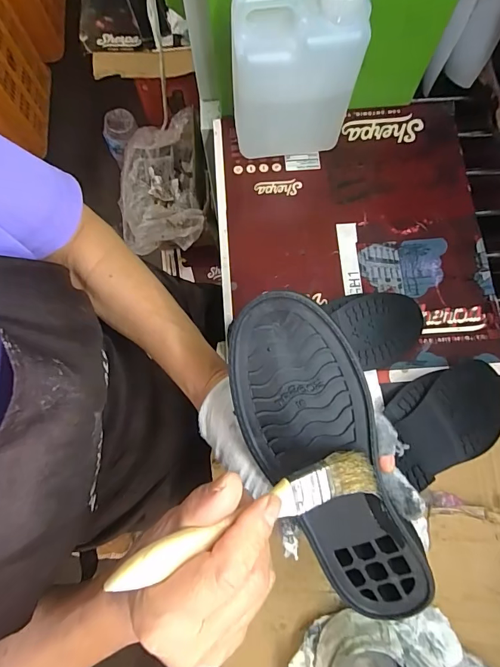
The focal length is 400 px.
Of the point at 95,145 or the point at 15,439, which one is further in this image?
the point at 95,145

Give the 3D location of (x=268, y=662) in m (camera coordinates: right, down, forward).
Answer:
(0.018, 0.318, 0.385)

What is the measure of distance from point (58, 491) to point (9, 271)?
13.2 cm

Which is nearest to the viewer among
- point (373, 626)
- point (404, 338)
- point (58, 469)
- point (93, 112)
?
point (58, 469)

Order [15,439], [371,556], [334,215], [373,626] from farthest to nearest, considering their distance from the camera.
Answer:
[334,215] > [373,626] > [371,556] > [15,439]

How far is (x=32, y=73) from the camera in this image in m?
1.440

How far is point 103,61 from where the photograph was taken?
3.437 feet

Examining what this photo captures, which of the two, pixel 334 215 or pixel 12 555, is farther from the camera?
pixel 334 215

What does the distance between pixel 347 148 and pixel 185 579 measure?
535 mm

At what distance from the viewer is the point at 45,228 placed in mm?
290

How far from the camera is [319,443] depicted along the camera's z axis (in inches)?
9.53

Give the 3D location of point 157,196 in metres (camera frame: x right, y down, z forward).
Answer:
(-0.278, -0.413, 1.202)

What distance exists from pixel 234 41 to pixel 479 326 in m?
0.405

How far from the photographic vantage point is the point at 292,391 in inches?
9.40

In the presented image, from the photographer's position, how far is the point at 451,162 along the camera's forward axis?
52.4 cm

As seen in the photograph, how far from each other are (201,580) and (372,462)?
0.112 meters

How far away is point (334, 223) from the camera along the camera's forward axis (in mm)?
509

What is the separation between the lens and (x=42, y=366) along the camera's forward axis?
20.2 centimetres

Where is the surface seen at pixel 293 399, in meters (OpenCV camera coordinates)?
(0.026, 0.040, 0.240)

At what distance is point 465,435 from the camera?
1.293ft

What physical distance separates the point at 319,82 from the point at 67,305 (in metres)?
0.338

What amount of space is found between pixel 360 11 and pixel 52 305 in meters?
0.366

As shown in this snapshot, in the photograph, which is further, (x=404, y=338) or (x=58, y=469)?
(x=404, y=338)
